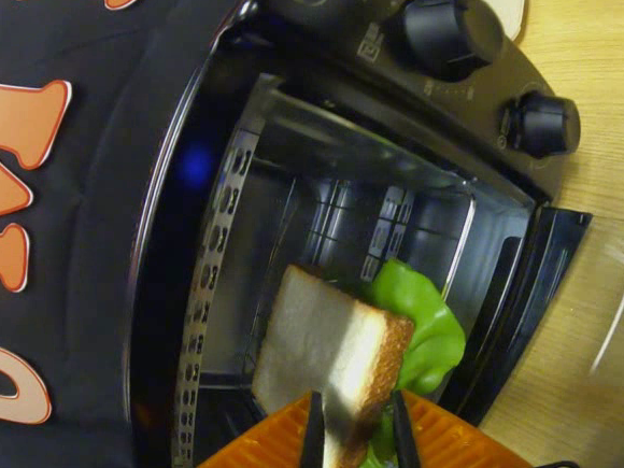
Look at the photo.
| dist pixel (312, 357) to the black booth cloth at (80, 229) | 48 centimetres |
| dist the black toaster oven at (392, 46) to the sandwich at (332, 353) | 13 centimetres |
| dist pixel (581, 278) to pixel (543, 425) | 10 centimetres |
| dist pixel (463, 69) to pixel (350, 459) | 17 centimetres |
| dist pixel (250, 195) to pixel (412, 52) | 23 centimetres |
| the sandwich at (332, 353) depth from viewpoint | 14 centimetres |
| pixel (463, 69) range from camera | 9 centimetres |
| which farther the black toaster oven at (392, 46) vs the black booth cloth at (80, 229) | The black booth cloth |
